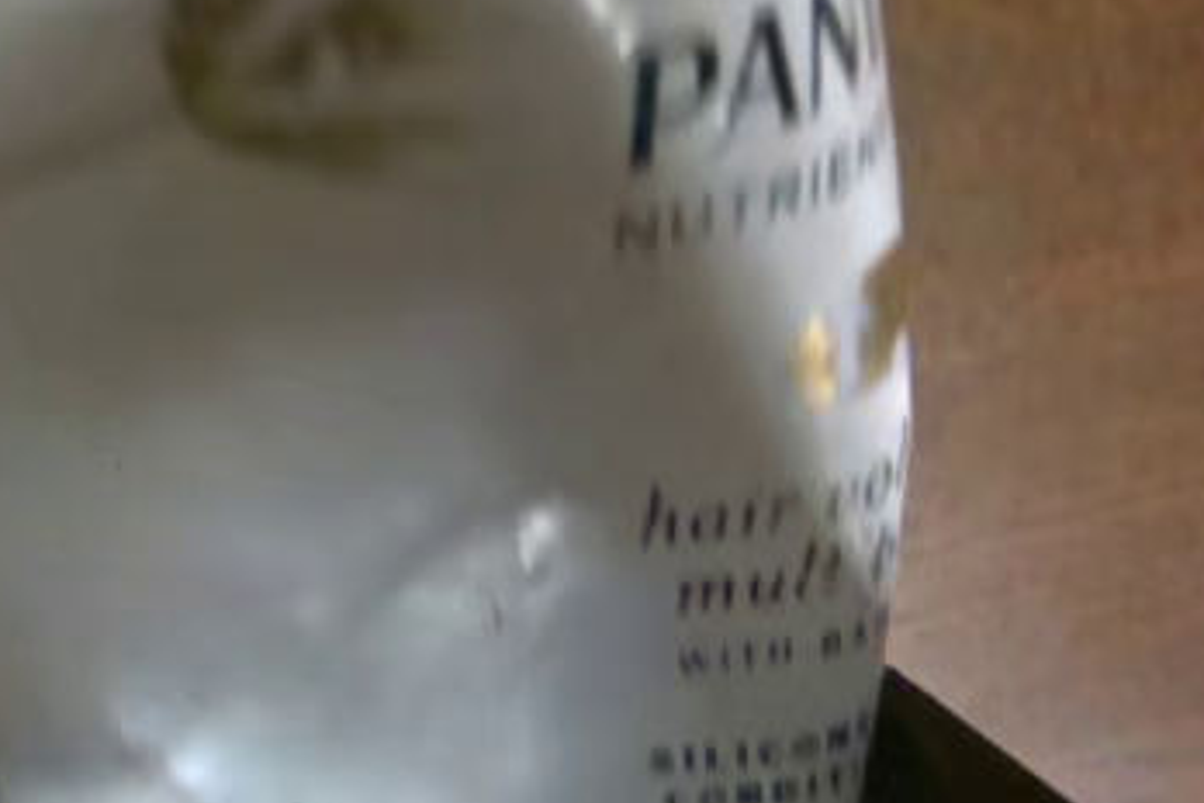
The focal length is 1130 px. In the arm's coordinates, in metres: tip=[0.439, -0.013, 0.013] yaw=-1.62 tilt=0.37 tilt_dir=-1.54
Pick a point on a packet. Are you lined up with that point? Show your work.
Packet: at (309, 22)
Spot straight below the gripper: (371, 590)
Error right in the image ≈ -0.011 m
Error up in the image ≈ 0.060 m
Image right, in the arm's axes = (cos(yaw), sin(yaw)) = (cos(-1.62), sin(-1.62)) = (-0.049, -0.999)
Image up, in the arm's axes = (-sin(yaw), cos(yaw)) = (0.999, -0.049)
Move = error right × image right + error up × image up = -0.011 × (-0.049, -0.999) + 0.060 × (0.999, -0.049) = (0.060, 0.008) m
Goal = tip + move = (0.439, -0.013) + (0.060, 0.008) = (0.499, -0.005) m
Distance to move = √(0.060² + 0.008²) = 0.061 m
Lined up (within 0.02 m)? 0.061 ≥ 0.02, so no
